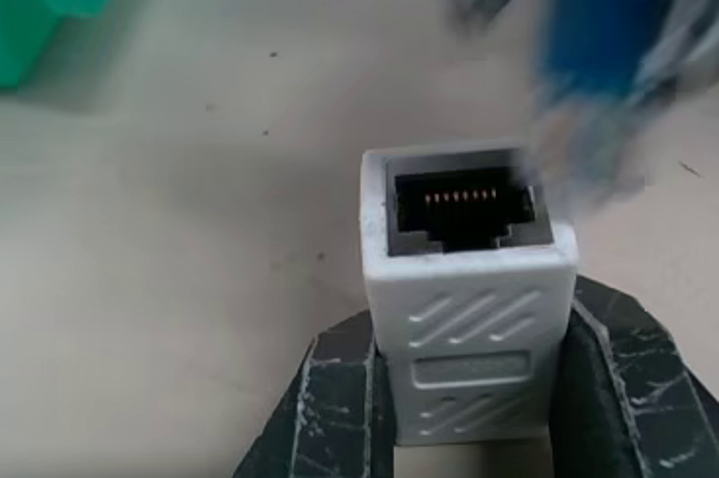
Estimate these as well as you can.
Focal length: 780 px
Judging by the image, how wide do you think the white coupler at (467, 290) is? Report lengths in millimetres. 20 mm
